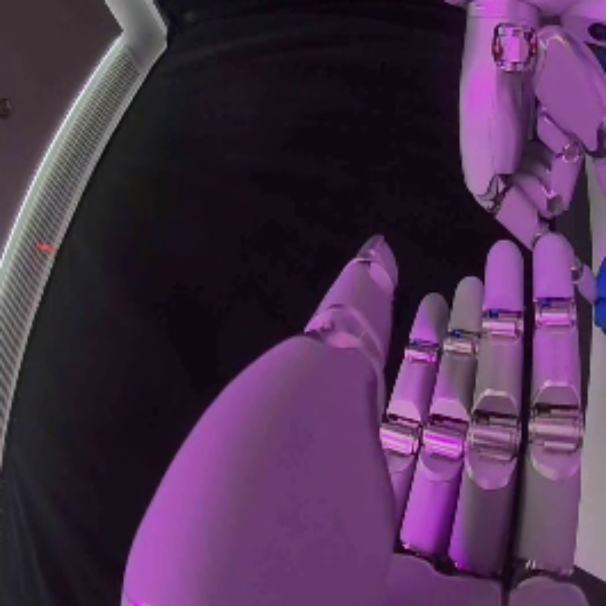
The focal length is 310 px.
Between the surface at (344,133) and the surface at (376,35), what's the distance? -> 15.5 inches
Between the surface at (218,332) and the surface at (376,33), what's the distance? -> 35.2 inches
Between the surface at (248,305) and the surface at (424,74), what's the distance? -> 27.7 inches
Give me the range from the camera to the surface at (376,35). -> 34.5 inches
